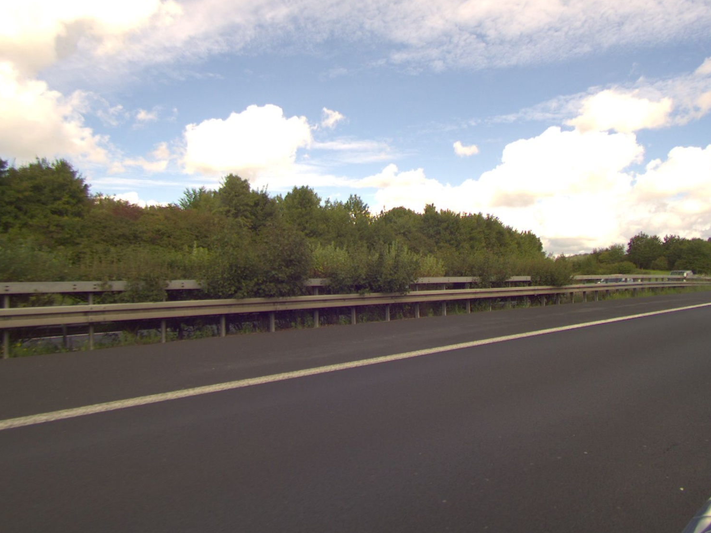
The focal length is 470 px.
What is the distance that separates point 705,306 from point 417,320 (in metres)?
12.8

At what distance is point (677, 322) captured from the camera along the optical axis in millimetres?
13037

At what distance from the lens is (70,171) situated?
110ft

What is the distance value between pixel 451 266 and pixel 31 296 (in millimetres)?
12846

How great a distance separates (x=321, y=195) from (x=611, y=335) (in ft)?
183

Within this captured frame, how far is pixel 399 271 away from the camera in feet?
43.2

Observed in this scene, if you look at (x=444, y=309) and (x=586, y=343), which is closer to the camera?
(x=586, y=343)

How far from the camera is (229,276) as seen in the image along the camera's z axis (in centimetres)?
1010

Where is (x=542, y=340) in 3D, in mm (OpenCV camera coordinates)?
(3703, 1408, 9520)

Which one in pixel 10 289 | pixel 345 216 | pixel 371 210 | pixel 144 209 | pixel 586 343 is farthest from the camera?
pixel 371 210

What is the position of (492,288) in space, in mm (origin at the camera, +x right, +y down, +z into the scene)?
(4859, 730, 16965)

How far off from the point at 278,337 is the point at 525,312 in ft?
29.6

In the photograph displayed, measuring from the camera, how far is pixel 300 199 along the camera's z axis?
164 ft

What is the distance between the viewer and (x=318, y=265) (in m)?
12.4

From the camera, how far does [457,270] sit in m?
17.5

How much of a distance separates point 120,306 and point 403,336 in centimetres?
553

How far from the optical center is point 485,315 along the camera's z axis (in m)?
14.1

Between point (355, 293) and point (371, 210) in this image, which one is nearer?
point (355, 293)

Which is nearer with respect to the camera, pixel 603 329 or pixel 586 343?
pixel 586 343

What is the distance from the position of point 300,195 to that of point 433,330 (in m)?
41.4

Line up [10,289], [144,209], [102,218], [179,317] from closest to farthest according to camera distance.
[10,289]
[179,317]
[102,218]
[144,209]

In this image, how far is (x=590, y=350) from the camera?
27.8 feet

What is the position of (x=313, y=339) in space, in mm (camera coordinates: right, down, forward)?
(-818, 1358, 9215)
